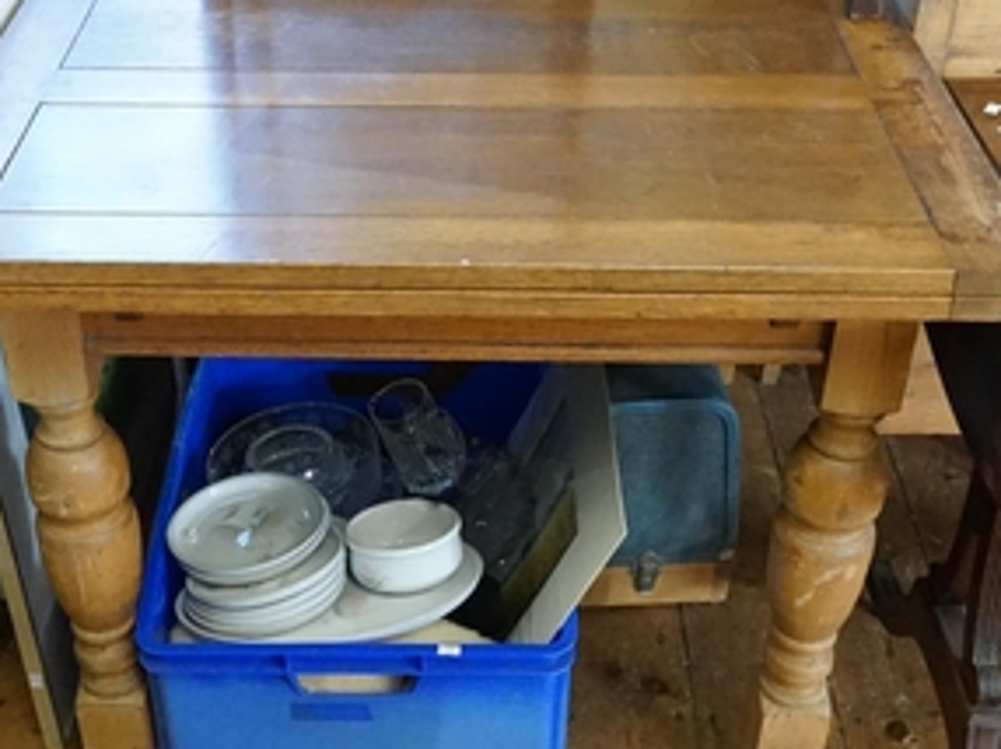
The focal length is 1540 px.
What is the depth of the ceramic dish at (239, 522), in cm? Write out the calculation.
Edge pixels: (170, 554), (326, 502)
Real span ≈ 17.7 cm
Apparent span = √((326 − 170)² + (554 − 502)²) = 164 px
Depth = focal length × real span / apparent span = 1540 × 17.7 / 164 = 166.2 cm
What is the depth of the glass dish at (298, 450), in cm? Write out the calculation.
Edge pixels: (212, 444), (385, 488)
Real span ≈ 21.6 cm
Apparent span = √((385 − 212)² + (488 − 444)²) = 179 px
Depth = focal length × real span / apparent span = 1540 × 21.6 / 179 = 185.8 cm
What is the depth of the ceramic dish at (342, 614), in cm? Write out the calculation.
Edge pixels: (178, 625), (482, 577)
Real span ≈ 32.2 cm
Apparent span = √((482 − 178)² + (625 − 577)²) = 308 px
Depth = focal length × real span / apparent span = 1540 × 32.2 / 308 = 161.0 cm
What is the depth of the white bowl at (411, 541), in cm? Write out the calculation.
Edge pixels: (346, 547), (463, 547)
Real span ≈ 12.4 cm
Apparent span = 463 − 346 = 117 px
Depth = focal length × real span / apparent span = 1540 × 12.4 / 117 = 163.2 cm
